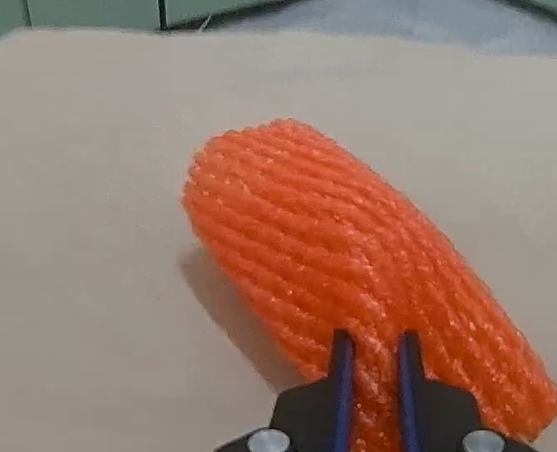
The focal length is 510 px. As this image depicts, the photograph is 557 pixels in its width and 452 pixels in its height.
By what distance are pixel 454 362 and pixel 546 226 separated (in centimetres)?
11.7

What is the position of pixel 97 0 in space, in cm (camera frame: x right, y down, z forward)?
(-55.4, -64.4, 133.1)

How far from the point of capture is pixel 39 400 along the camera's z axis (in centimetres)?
14.9

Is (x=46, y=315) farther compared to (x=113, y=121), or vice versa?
(x=113, y=121)

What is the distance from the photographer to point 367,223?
0.124 metres

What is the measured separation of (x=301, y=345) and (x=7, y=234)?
6.20 inches

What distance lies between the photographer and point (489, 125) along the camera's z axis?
0.252 m

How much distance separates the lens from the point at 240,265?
0.440 ft

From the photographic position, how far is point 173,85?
29.7 cm

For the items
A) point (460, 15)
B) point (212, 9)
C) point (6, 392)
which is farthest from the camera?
point (460, 15)

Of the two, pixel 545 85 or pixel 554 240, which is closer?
pixel 554 240

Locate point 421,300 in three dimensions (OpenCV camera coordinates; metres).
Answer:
(0.033, 0.017, 0.114)

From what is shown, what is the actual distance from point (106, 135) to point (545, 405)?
237mm

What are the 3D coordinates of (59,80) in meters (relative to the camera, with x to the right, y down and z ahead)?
(-0.152, -0.096, 0.316)

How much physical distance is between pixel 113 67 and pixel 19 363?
224 millimetres

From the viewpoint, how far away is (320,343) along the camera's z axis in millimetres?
114

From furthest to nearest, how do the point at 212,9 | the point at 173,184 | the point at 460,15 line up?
the point at 460,15
the point at 212,9
the point at 173,184

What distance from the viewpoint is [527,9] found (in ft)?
6.192

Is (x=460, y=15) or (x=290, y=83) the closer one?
(x=290, y=83)

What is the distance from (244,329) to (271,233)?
50 millimetres

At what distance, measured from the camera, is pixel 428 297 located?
0.115 meters

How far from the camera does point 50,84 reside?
0.311 m

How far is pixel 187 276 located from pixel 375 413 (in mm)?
103
